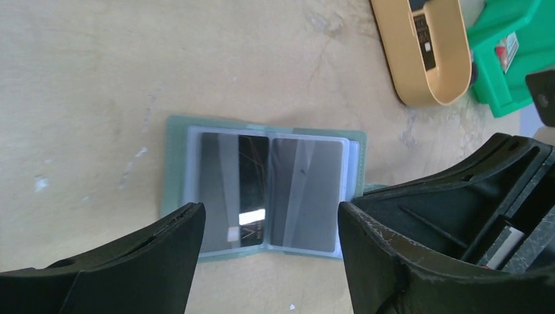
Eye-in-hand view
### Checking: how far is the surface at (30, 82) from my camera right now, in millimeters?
162mm, roughly.

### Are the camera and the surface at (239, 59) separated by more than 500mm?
No.

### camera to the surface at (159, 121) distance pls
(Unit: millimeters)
198mm or so.

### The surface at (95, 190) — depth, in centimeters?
Roughly 17.9cm.

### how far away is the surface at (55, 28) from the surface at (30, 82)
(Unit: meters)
Roughly 0.034m in a straight line.

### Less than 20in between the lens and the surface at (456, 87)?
Yes.

